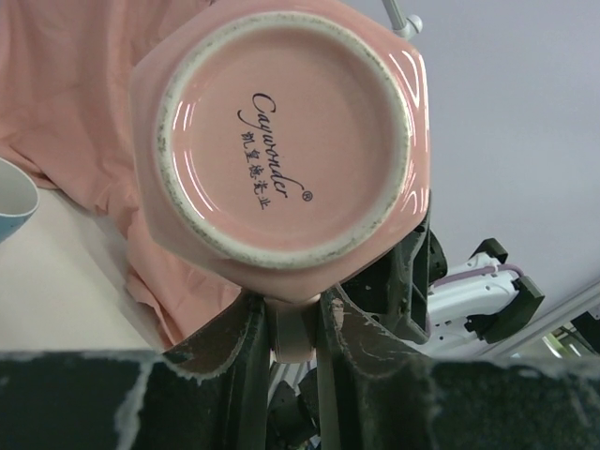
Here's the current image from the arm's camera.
[request] Seen from the camera, which is farther off, the spot at (305, 259) or the spot at (144, 286)?
[a] the spot at (144, 286)
[b] the spot at (305, 259)
[reply] [a] the spot at (144, 286)
[request] How far away does the spot at (231, 183) sit from the point where this was shot?
[a] 0.9 inches
[b] 1.8 inches
[c] 0.5 inches
[d] 3.6 inches
[reply] [d] 3.6 inches
[request] In this image, which is closer: the spot at (340, 347) or the spot at (423, 245)?
[a] the spot at (423, 245)
[b] the spot at (340, 347)
[reply] [b] the spot at (340, 347)
[request] Could you estimate how far the spot at (449, 182) is from the camera?
[a] 65.4 inches
[b] 31.3 inches
[c] 136.7 inches
[d] 285.8 inches
[reply] [b] 31.3 inches
[request] The spot at (210, 162) — depth?
[a] 1.7 inches
[b] 3.6 inches
[reply] [b] 3.6 inches
